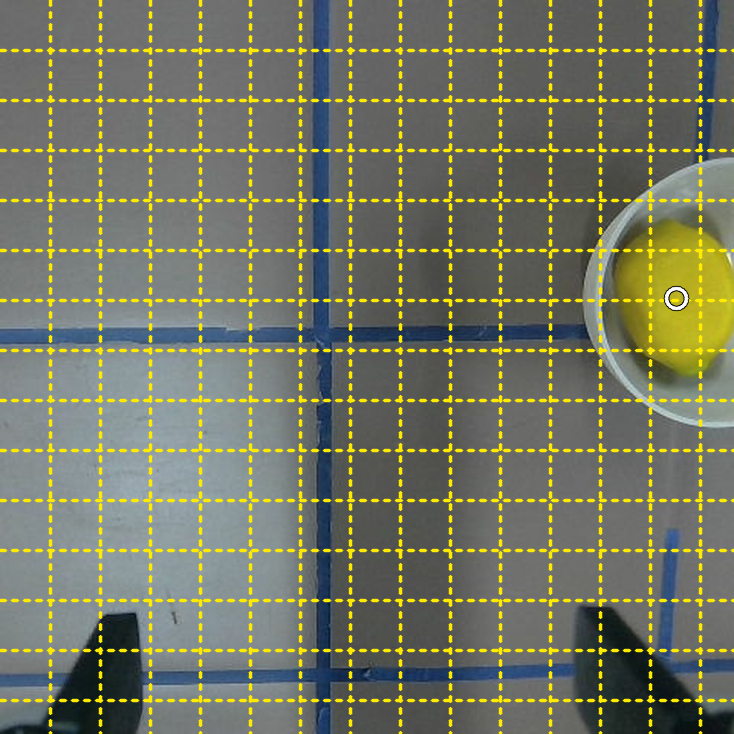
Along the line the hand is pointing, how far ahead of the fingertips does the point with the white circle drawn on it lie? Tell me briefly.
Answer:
259 mm more.
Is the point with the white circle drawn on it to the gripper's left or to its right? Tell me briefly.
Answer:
Right, that's it.
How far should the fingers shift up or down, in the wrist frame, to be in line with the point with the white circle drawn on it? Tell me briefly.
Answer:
Jog 70 mm up.
